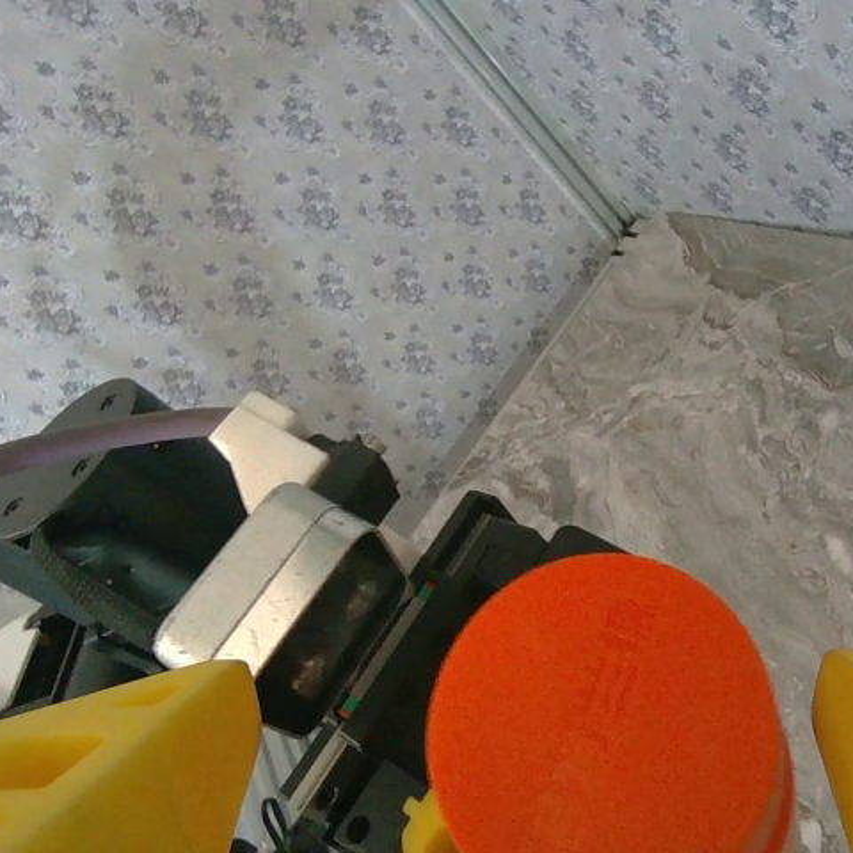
**Question:** Robot, how far are your fingertips from the round orange cap located at x=605, y=711, in cm?
**Answer:** 2.3

